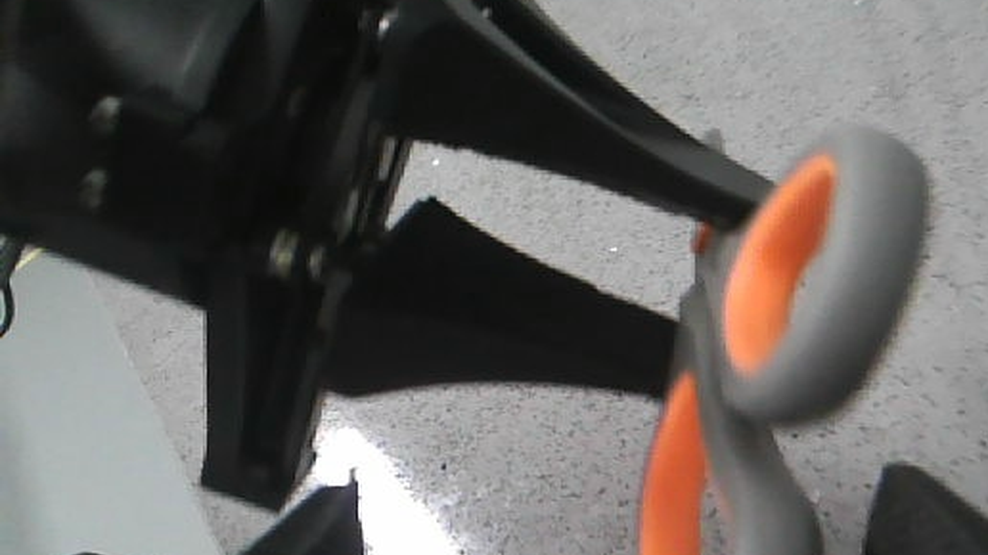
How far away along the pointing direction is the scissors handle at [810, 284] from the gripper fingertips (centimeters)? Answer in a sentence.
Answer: Depth-wise, along the approach, the scissors handle at [810, 284] lies in front of the fingers by 0.7 centimeters.
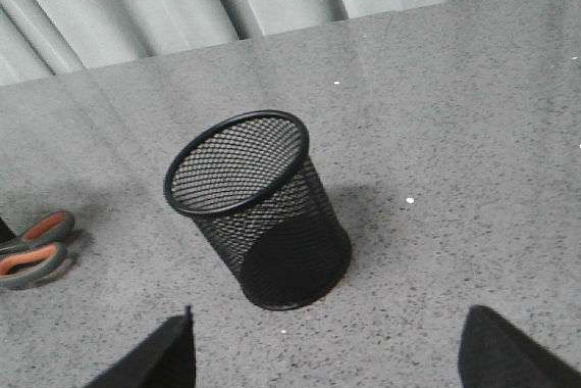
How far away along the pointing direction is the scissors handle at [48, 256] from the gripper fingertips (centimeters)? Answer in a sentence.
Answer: Depth-wise, along the approach, the scissors handle at [48, 256] lies in front of the fingers by 28.4 centimeters.
